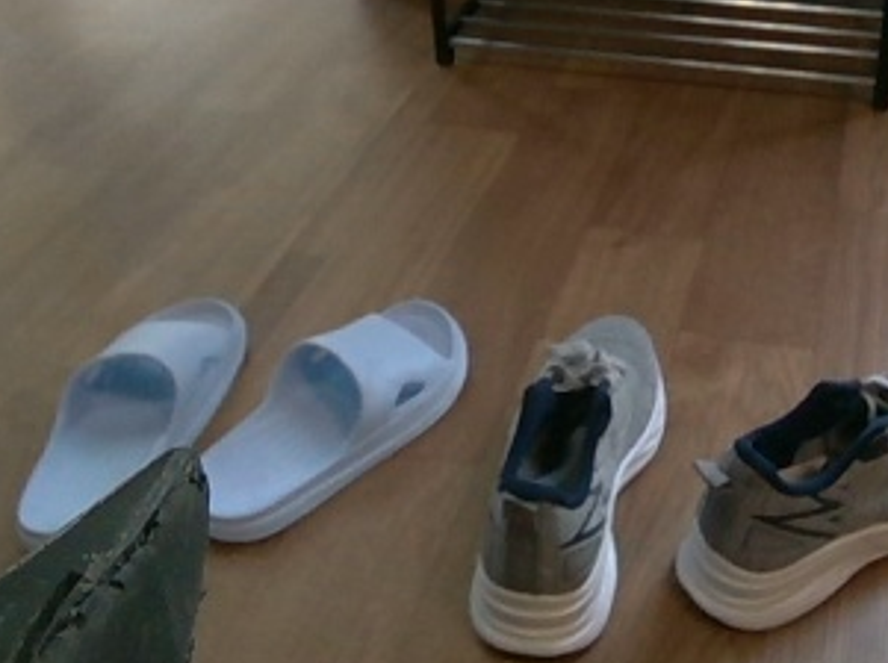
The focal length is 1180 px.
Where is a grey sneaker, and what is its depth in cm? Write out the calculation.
Pixel: (883, 464)
Endpoints: (806, 401), (882, 555)
Size in pixels = sqrt((882 - 806)^2 + (555 - 401)^2) = 172 px
Real size ≈ 10.3 cm
Depth = focal length * real size / size in pixels = 1180 * 10.3 / 172 = 70.7 cm
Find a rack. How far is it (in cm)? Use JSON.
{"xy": [798, 42], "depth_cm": 139.0}
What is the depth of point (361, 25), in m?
1.45
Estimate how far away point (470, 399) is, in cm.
85.8
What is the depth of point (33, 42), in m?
1.43
